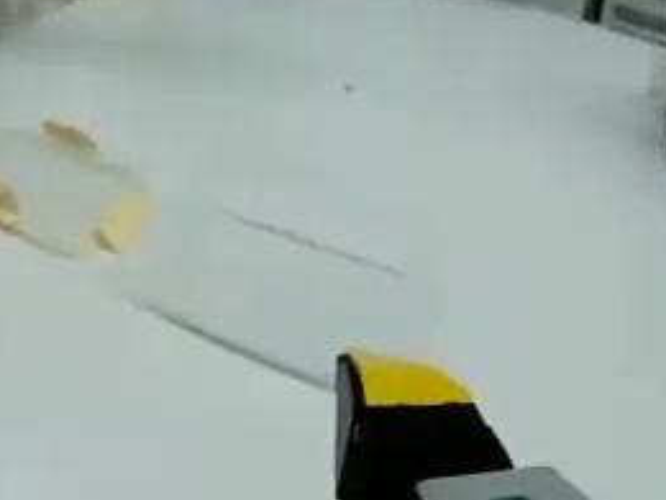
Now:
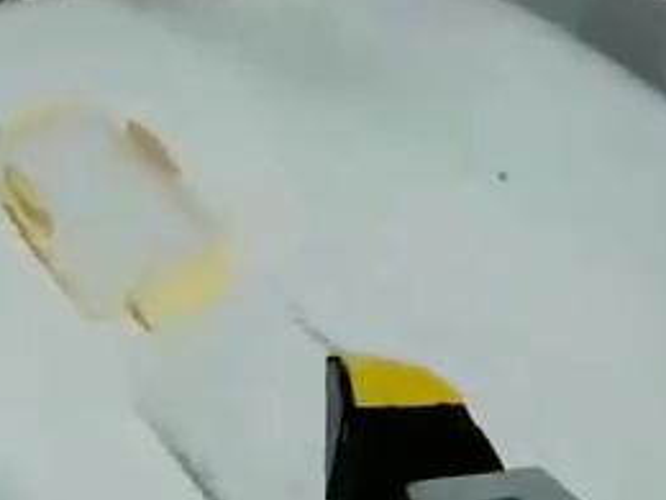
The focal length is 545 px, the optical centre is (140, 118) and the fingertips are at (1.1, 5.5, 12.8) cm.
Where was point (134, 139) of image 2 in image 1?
[54, 134]
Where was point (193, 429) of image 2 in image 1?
[173, 301]
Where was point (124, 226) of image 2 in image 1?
[69, 192]
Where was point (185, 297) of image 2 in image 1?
[135, 223]
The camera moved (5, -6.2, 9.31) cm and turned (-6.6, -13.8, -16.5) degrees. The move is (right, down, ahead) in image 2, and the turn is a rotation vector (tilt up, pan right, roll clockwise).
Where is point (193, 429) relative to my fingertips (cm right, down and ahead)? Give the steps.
In image 1: (173, 301)
Lens distortion: too large to triangulate
Depth ≈ 23.4 cm
Right of the camera ≈ 2.6 cm
Down from the camera ≈ 15.2 cm
Offset = (right, down, depth) - fingertips = (2.6, 15.2, 23.4) - (1.1, 5.5, 12.8) = (1.5, 9.7, 10.6) cm
Would closing now pinch that exact spot? no
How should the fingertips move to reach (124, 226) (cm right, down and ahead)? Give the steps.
In image 1: (69, 192)
Lens distortion: small
Without the rotation = (69, 192) rotated by (6.6, 13.8, 16.5) degrees = (190, 125)
Shift in y = 125 - 226 = -101 px
Pixels from centre = 125 - 118 = 7 px
Depth = (focal length × move down - pixels from centre × move ahead) / shift = (545 × (-6.2) - 7 × 9.31) / (-101) = (-3379 - 65.17) / (-101) = -3444.17 / (-101) = 34.1 cm
Right of the camera = (x - centre x) × depth / focal length = (124 - 140) × 34.1 / 545 = -1.0 cm
Down from the camera = (y - centre y) × depth / focal length = (226 - 118) × 34.1 / 545 = 6.8 cm
Offset = (right, down, depth) - fingertips = (-1.0, 6.8, 34.1) - (1.1, 5.5, 12.8) = (-2.1, 1.3, 21.3) cm
Would closing now pinch that exact spot? no
